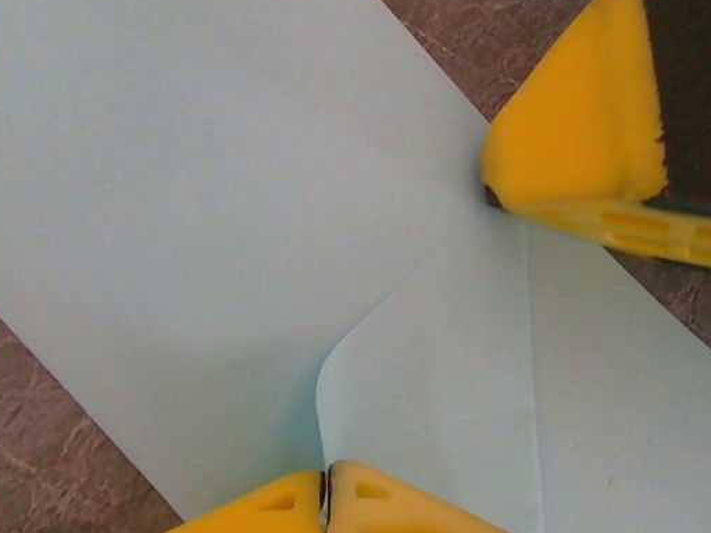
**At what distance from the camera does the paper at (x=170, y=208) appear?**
That's 9.6cm.

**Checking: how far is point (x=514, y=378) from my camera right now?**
Roughly 10.7cm from the viewpoint.

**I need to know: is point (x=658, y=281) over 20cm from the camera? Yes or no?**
No

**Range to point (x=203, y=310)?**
The depth is 9.4cm.

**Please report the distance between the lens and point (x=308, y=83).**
Roughly 10.8cm.

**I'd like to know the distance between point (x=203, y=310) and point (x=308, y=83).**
About 4.9cm.

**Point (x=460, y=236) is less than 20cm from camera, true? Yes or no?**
Yes

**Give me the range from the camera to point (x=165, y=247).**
Depth: 9.5cm.

